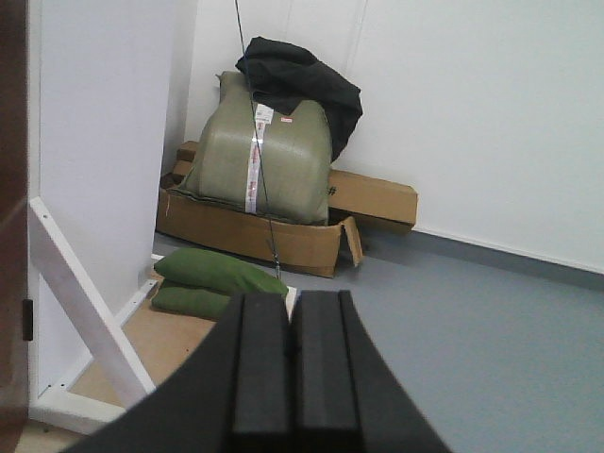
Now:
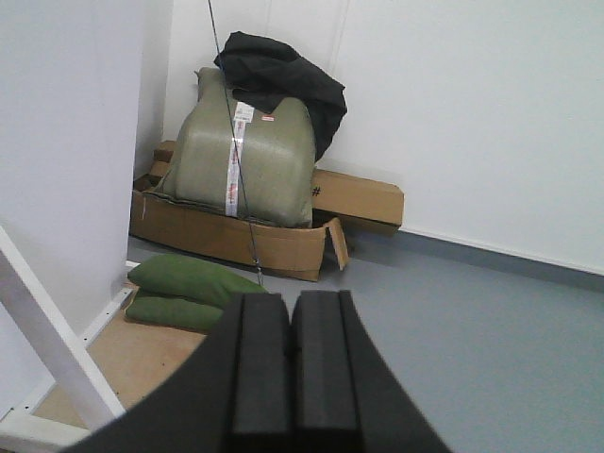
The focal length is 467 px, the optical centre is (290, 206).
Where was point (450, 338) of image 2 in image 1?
[461, 334]
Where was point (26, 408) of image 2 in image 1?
[62, 385]
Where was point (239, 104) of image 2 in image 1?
[259, 106]
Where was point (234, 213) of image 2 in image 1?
[253, 210]
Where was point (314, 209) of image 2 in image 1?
[330, 208]
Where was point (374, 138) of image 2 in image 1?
[389, 140]
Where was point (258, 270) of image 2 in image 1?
[276, 265]
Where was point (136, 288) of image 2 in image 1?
[161, 279]
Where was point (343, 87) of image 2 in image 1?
[358, 90]
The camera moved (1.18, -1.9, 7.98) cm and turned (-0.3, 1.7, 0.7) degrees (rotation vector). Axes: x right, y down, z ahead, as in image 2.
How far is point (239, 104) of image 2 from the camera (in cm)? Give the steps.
Match in image 1: (259, 106)
Lens distortion: small
Corrected for the turn = (259, 106) rotated by (0.3, -1.7, -0.7) degrees = (244, 104)
Disparity in x = 244 - 239 = 5 px, too small to triangulate
Depth by eye ≈ 198.3 cm
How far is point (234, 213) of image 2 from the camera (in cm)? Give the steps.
Match in image 1: (253, 210)
Lens distortion: small
Corrected for the turn = (253, 210) rotated by (0.3, -1.7, -0.7) degrees = (239, 208)
Disparity in x = 239 - 234 = 5 px, too small to triangulate
Depth by eye ≈ 187.6 cm
